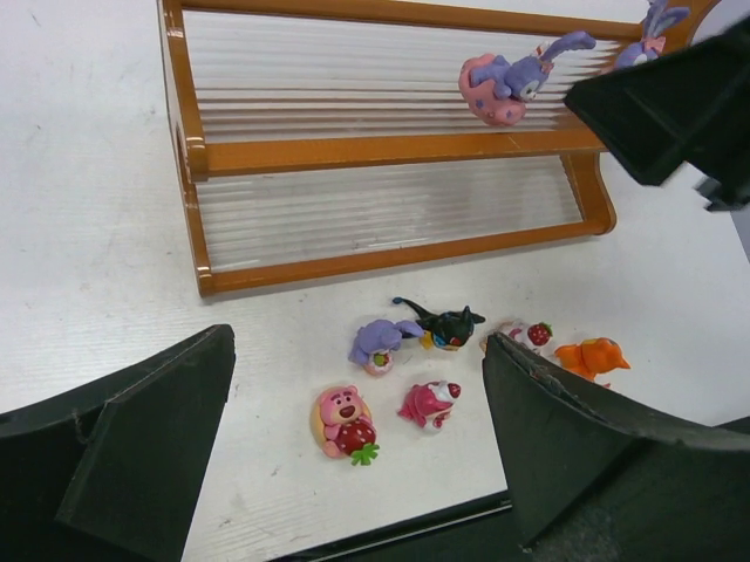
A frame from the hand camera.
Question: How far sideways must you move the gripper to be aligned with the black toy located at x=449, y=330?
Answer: 7.3 centimetres right

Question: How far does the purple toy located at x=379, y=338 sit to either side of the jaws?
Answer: 0.9 centimetres right

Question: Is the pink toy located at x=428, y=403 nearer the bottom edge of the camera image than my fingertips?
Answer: yes

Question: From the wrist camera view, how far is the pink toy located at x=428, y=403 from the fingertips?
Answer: 27.2 centimetres

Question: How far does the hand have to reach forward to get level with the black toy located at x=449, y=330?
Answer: 15.5 centimetres

